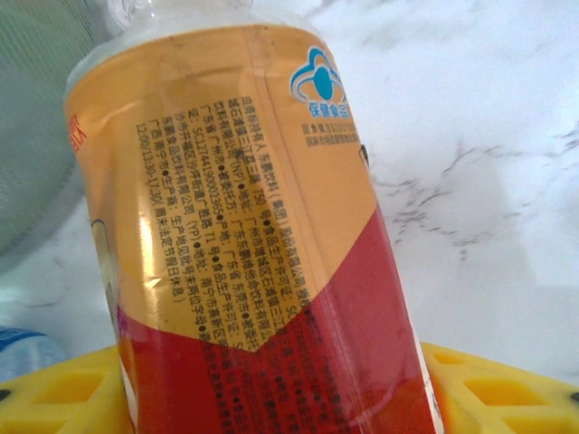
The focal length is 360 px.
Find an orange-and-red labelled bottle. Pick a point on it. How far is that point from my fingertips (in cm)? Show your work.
Where the fingertips would meet: at (291, 357), depth ≈ 9.3 cm
Orange-and-red labelled bottle: at (243, 225), depth ≈ 6.0 cm
Forward = object depth − fingertip depth = 6.0 − 9.3 = -3.3 cm
Right of the fingertips ≈ -0.8 cm
Down from the fingertips ≈ -3.5 cm
Distance = √(forward² + right² + down²) = √((-3.3)² + (-0.8)² + (-3.5)²) = 4.9 cm
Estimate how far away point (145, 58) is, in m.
0.063
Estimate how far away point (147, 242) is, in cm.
6.0
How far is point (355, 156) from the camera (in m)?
0.070
